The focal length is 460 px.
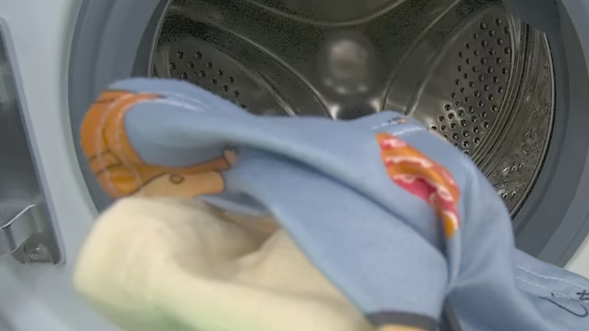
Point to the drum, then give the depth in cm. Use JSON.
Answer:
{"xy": [349, 42], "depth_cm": 55.4}

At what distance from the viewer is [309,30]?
555 mm

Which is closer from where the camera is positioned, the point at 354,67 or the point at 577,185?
the point at 577,185

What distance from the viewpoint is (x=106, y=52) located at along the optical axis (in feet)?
0.829

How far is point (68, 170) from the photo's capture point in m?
0.286

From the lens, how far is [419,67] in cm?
56.2

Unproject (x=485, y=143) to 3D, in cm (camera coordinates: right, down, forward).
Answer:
(26.6, -3.2, 60.5)

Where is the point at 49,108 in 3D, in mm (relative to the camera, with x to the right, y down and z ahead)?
(-122, -28, 270)

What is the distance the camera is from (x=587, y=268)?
295 mm

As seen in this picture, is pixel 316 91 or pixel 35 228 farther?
pixel 316 91

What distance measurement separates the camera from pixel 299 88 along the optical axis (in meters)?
0.584

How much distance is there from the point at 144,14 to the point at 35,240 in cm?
15.3

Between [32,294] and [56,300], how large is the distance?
1.4cm

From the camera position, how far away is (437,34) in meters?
0.540

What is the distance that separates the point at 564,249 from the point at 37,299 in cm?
34.9

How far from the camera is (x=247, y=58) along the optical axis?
1.891ft

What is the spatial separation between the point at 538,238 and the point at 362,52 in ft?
1.091
